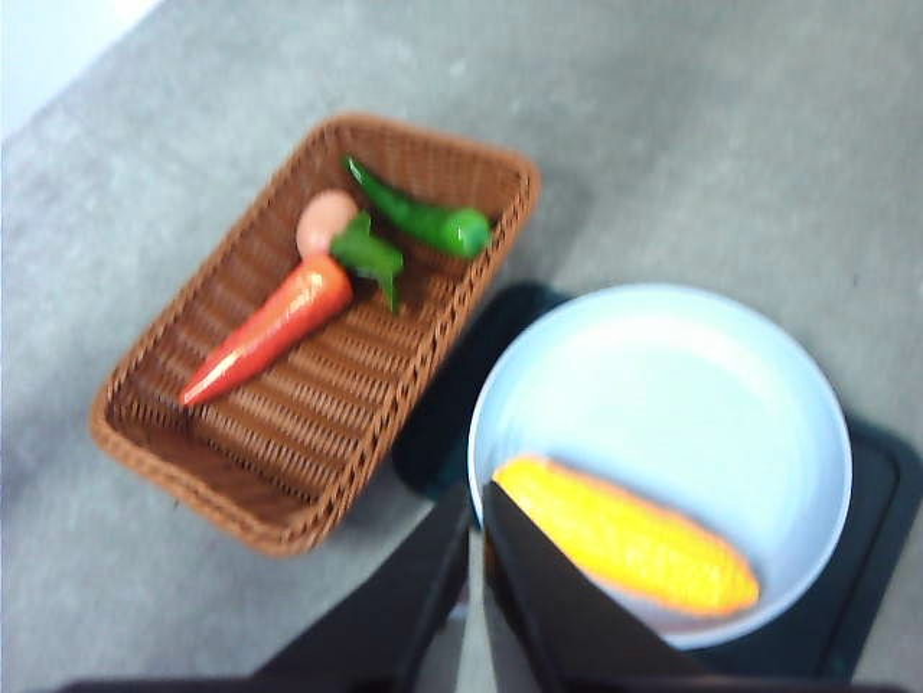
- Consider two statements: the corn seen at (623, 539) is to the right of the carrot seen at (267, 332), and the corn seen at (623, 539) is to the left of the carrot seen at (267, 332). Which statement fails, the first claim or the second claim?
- the second claim
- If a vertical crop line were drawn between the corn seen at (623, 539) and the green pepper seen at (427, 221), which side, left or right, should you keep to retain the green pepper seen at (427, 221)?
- left
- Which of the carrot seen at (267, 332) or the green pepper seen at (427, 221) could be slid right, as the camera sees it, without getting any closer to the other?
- the green pepper
